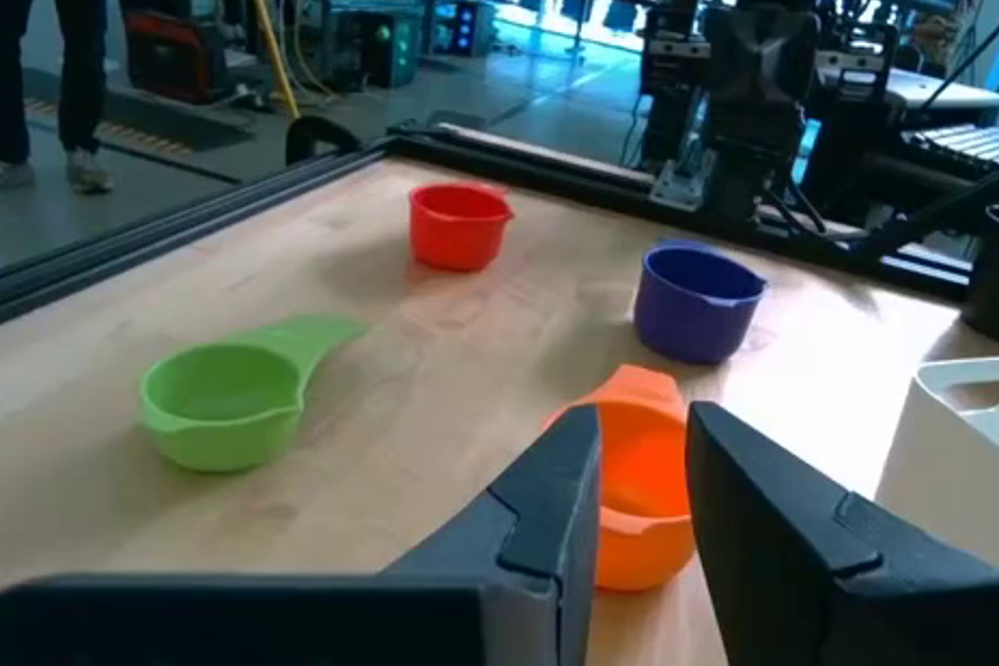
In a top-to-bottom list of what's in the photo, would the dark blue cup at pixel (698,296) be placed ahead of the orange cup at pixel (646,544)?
yes

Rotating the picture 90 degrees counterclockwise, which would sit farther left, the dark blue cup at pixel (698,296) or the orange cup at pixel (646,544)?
the dark blue cup

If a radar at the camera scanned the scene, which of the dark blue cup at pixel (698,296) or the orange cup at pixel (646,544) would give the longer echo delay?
the dark blue cup

